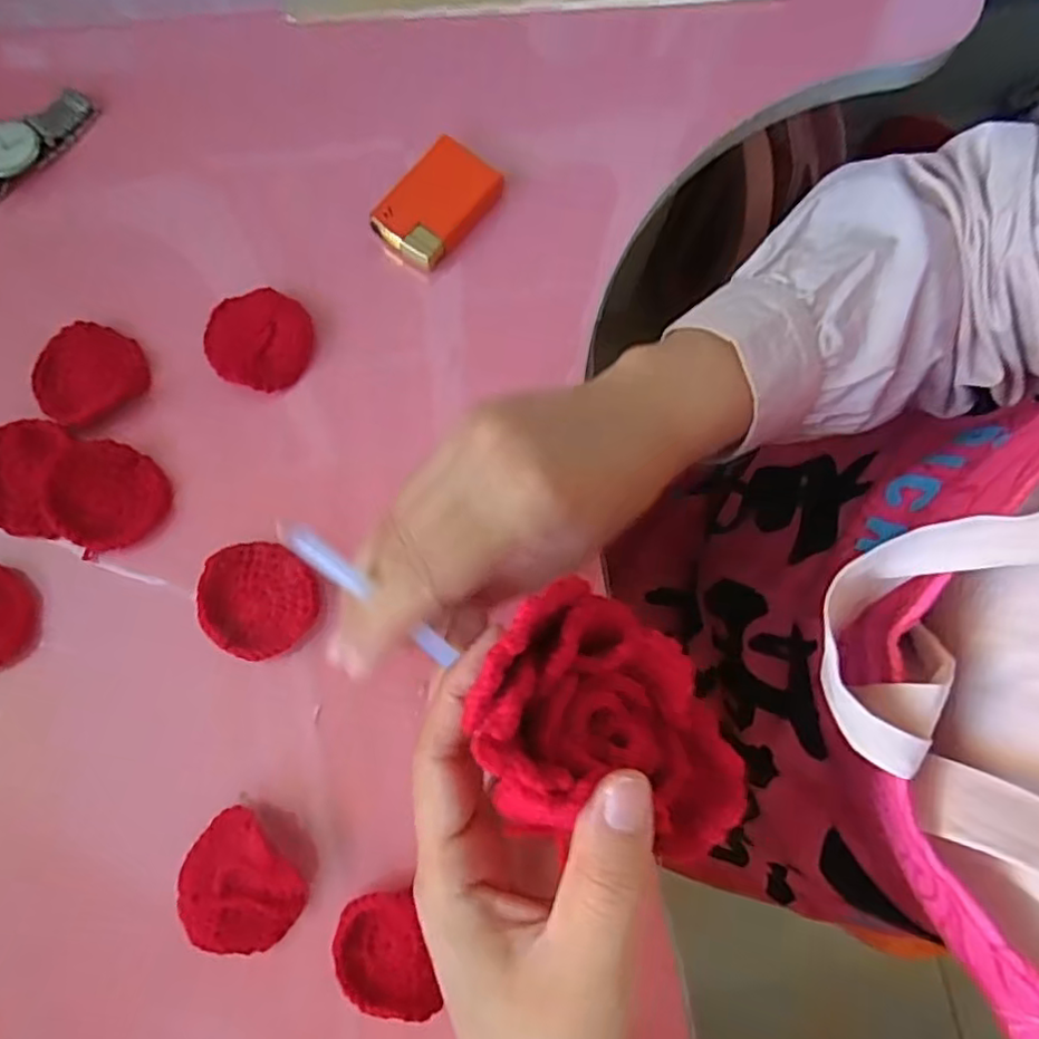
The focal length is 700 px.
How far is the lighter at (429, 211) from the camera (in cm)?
32.7
